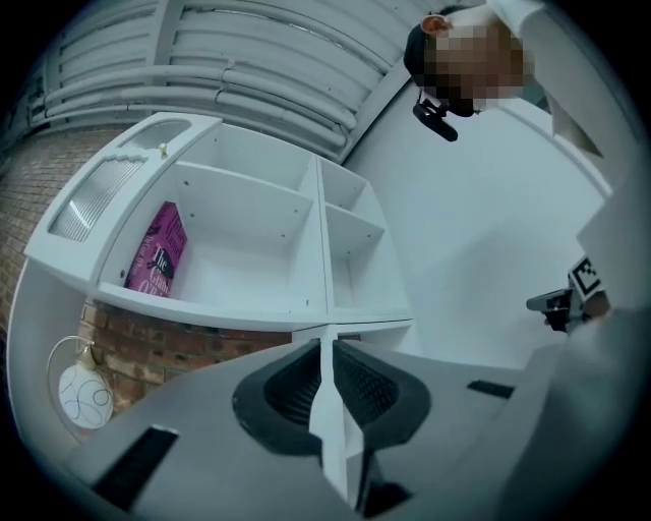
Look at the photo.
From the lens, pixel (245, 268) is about 479 millimetres away.
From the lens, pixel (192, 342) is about 354 millimetres away.
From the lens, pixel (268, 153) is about 533 millimetres away.
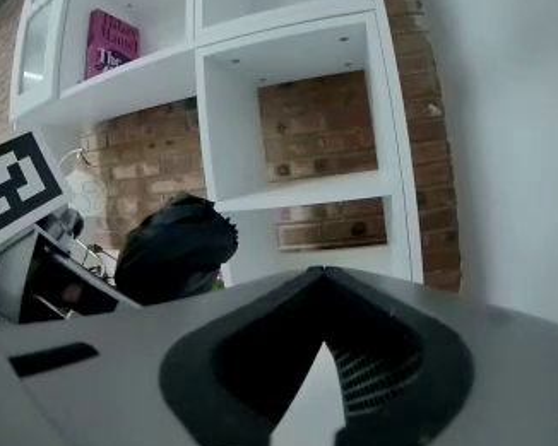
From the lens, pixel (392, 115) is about 297 millimetres away.
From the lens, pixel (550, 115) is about 186 millimetres away.
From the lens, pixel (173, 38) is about 610 millimetres away.
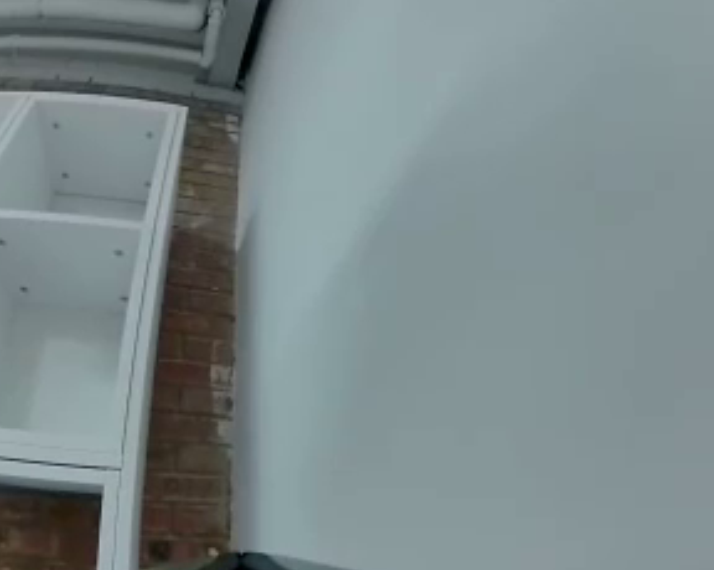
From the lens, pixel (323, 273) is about 429 millimetres away.
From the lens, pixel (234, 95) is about 1373 millimetres away.
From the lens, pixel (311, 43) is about 649 millimetres away.
